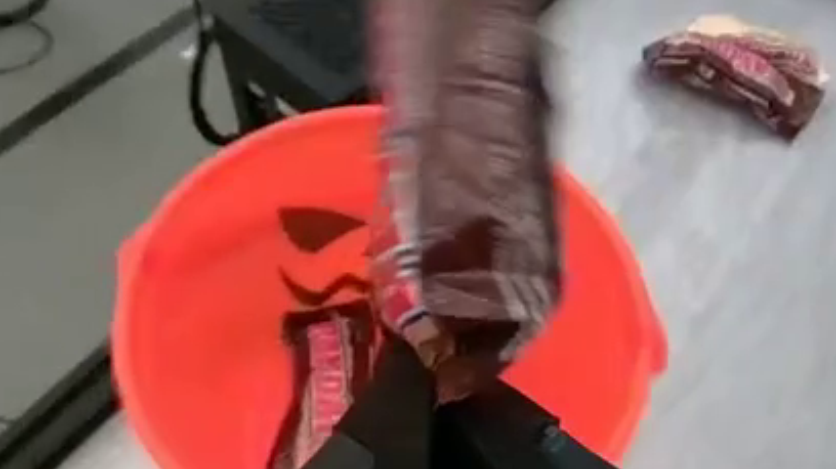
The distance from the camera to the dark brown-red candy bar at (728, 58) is 37.8 centimeters.
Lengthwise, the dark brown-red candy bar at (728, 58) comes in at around 8.9 centimeters.
